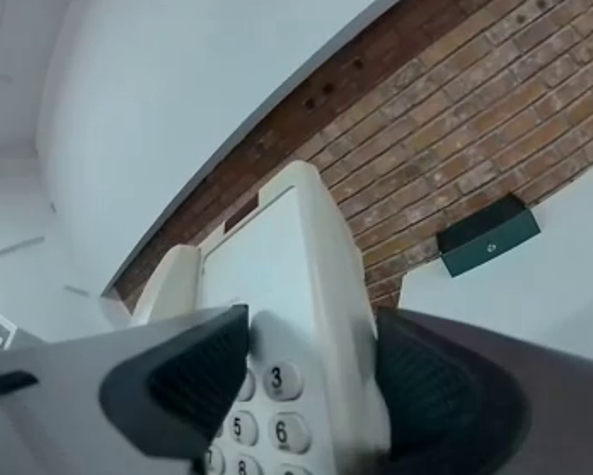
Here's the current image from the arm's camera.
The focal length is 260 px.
Please tell me the depth of the spot at pixel (387, 332) as seen from the camera. (in mm) Roughly is fine. Tell me briefly. That's 87 millimetres.
Which sits in front relative to the camera, the spot at pixel (503, 116) or the spot at pixel (207, 407)? Tell me briefly. That would be the spot at pixel (207, 407).
Could you estimate how far the spot at pixel (108, 65) is from the camera (mm)? Roughly is fine. Tell me briefly. It's 924 millimetres away.
So how far away from us is the spot at pixel (305, 404) in this picture (mm)? Roughly is fine. Tell me briefly. Depth: 84 millimetres.
Find the depth of the spot at pixel (133, 176). (in mm) Roughly is fine. Tell me briefly. The depth is 1079 millimetres.
How far off is the spot at pixel (120, 143) from whoever took this picture (mm)? Roughly is fine. Tell me briefly. That's 1057 millimetres.
If you stretched a string from the spot at pixel (387, 332) straight to the spot at pixel (120, 143), how long would it be (mm)? Roughly is fine. Tell me briefly. My estimate is 1393 millimetres.
